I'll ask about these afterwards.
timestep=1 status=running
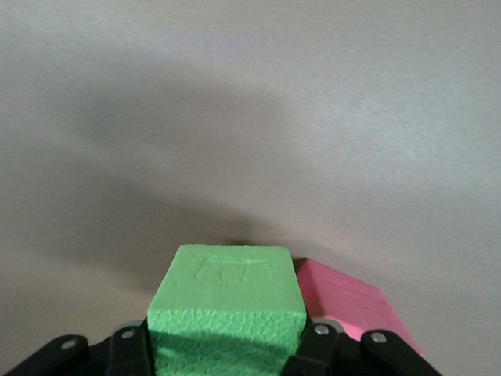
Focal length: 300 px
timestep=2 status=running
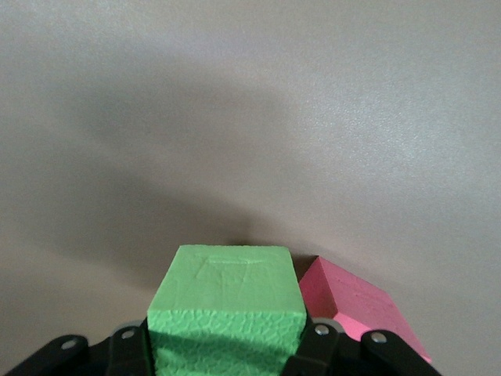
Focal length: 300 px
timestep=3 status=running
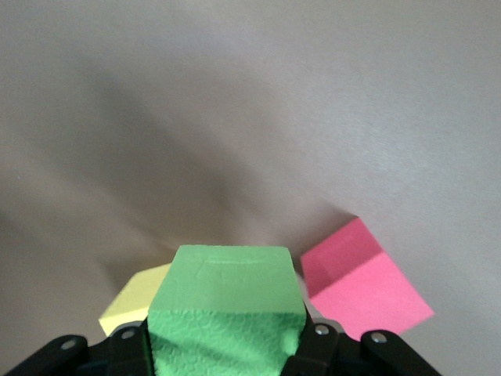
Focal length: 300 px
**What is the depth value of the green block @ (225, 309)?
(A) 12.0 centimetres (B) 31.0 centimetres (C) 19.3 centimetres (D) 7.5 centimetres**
A

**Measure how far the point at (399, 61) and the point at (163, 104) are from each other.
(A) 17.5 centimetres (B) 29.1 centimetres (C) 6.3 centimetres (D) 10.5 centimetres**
A

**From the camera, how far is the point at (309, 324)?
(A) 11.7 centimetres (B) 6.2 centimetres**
A

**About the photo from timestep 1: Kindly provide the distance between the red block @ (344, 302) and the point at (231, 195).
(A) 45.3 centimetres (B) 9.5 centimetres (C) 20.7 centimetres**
B

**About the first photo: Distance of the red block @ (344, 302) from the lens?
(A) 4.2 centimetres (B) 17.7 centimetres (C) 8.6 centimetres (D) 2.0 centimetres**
B

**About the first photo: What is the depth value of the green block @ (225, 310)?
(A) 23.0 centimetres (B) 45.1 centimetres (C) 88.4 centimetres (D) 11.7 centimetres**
D

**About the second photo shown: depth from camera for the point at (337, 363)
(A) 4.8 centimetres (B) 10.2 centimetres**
B

